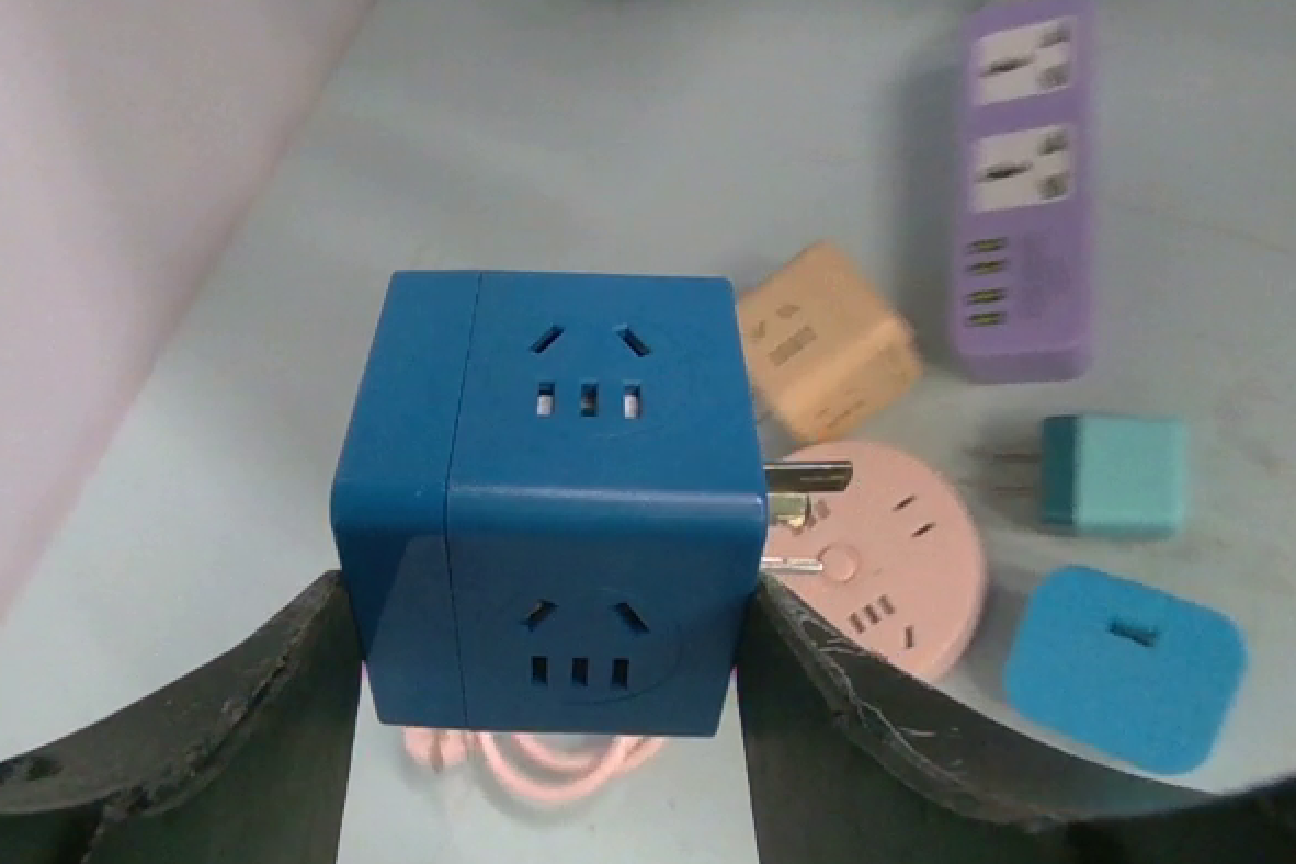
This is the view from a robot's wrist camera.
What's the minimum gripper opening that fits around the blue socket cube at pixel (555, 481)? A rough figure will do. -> 6 centimeters
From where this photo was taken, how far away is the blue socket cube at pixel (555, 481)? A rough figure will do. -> 13 centimeters
